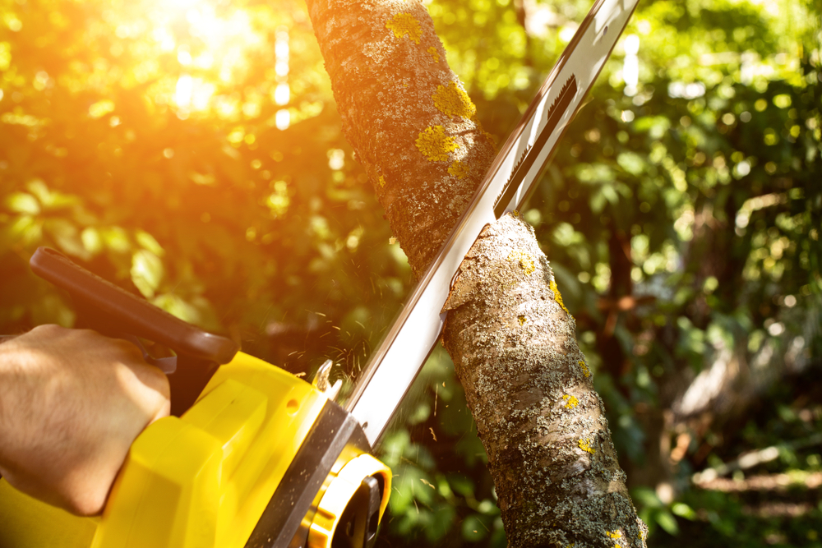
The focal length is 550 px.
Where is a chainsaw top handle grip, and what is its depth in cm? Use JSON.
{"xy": [139, 323], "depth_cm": 34.7}
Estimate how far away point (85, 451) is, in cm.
31.2
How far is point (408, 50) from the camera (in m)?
0.411
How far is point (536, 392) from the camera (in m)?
0.332
